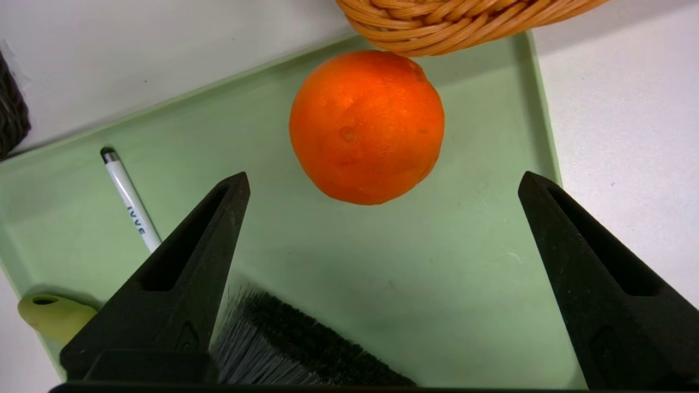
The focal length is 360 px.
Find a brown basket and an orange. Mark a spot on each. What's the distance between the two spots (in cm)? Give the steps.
Brown basket: pixel (413, 28), depth ≈ 12.2 cm
Orange: pixel (367, 111), depth ≈ 13.9 cm
Offset in the image plane ≈ 2.9 cm
Depth offset = 13.9 - 12.2 = 1.7 cm
Distance = sqrt(offset in the image plane^2 + depth offset^2) = sqrt(2.9^2 + 1.7^2) = 3.4 cm
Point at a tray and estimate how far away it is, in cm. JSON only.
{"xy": [413, 271], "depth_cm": 23.0}
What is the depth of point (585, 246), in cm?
8.3
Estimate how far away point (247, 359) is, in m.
0.218
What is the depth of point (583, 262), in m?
0.083
